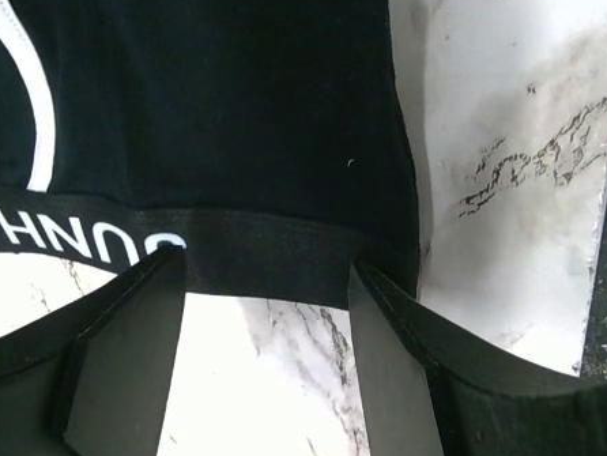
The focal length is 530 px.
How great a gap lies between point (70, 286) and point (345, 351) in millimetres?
109

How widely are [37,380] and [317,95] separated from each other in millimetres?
89

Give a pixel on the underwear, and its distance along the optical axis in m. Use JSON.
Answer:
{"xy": [193, 52], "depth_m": 0.131}

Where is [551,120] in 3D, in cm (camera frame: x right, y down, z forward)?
(5.5, -2.4, 11.9)

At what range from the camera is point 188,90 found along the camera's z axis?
137mm

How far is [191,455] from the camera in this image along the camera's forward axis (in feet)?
0.747

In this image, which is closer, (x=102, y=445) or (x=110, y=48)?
(x=102, y=445)

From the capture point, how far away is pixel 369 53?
120mm

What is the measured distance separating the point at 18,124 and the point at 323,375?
12.8cm

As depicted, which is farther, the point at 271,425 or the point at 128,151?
the point at 271,425

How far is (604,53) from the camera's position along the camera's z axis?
0.360ft

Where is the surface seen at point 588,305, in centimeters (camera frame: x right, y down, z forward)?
(7.1, 1.9, 13.7)

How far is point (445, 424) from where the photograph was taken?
5.4 cm

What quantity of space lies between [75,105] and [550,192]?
13.2cm

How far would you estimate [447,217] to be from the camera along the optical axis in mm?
138

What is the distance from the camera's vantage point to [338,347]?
172 mm

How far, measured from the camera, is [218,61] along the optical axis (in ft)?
0.428

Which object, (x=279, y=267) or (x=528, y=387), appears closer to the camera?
(x=528, y=387)
